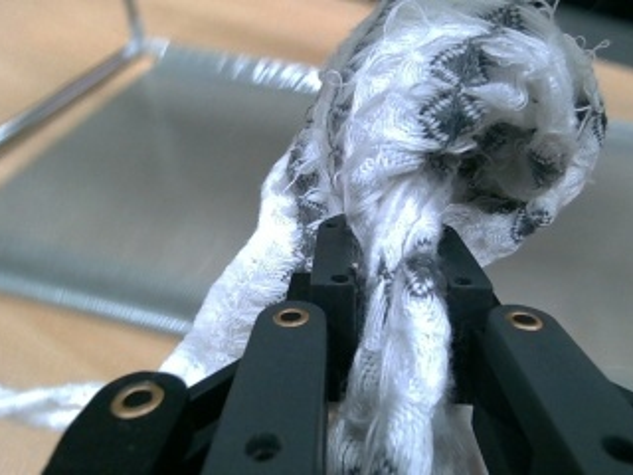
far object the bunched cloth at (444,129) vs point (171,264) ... point (171,264)
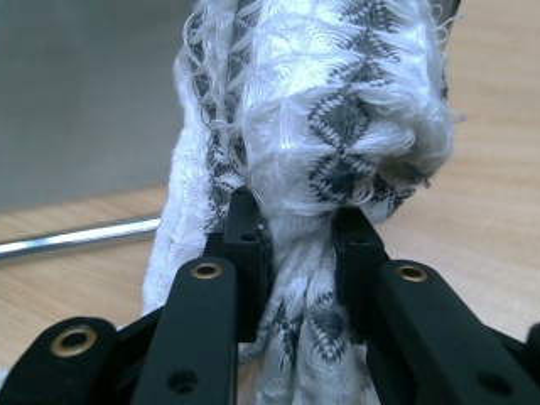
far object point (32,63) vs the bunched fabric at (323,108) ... point (32,63)
